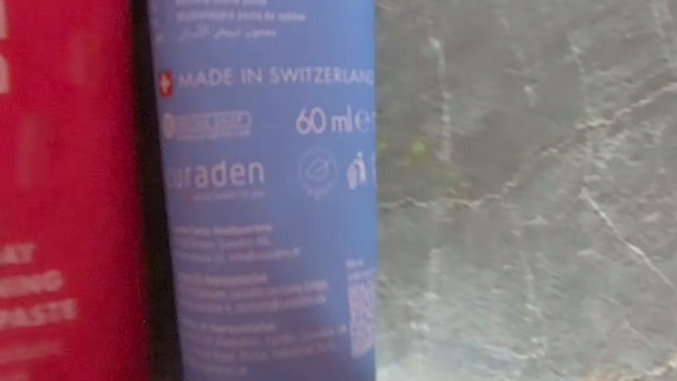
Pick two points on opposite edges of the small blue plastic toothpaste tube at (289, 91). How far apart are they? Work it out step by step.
True span: about 3.3 cm
Opposite edges: (157, 93), (374, 91)
Span in pixels = sqrt((374 - 157)^2 + (93 - 91)^2) = 217 px
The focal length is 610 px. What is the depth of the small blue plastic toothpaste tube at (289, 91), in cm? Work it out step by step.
Distance from the camera = focal length * true span / span in pixels = 610 * 3.3 / 217 = 9.3 cm
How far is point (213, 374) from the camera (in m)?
0.088
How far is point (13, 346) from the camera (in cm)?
8.4
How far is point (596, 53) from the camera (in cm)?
11.9
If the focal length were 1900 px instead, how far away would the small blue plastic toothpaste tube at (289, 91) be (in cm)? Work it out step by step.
Distance from the camera = focal length * true span / span in pixels = 1900 * 3.3 / 217 = 28.9 cm
